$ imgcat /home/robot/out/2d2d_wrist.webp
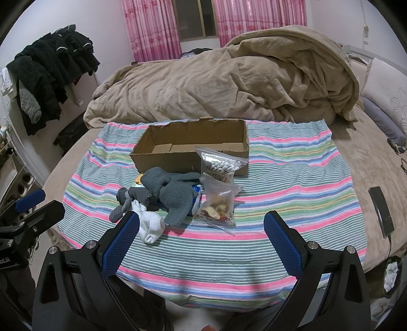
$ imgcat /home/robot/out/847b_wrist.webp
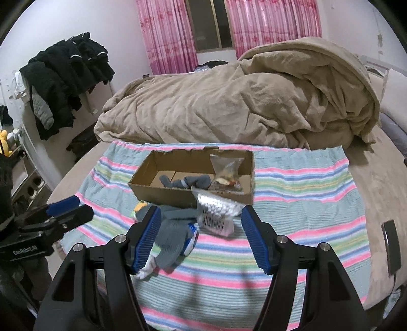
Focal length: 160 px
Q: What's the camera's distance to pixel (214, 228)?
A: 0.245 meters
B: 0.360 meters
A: A
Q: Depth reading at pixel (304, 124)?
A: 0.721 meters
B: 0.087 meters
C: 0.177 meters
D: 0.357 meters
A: D
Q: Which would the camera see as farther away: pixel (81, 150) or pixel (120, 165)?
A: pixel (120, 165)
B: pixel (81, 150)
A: B
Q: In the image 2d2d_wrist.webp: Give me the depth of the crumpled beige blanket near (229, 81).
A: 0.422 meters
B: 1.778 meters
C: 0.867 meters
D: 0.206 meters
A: A
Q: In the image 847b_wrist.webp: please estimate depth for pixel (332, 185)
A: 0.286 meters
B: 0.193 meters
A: A
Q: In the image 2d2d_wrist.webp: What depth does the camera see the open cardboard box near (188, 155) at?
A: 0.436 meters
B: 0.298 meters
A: B
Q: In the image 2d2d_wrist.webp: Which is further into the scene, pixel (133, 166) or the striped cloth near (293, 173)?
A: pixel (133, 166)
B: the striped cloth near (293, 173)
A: A
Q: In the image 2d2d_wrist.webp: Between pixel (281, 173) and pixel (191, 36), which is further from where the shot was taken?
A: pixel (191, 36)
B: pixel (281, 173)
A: A
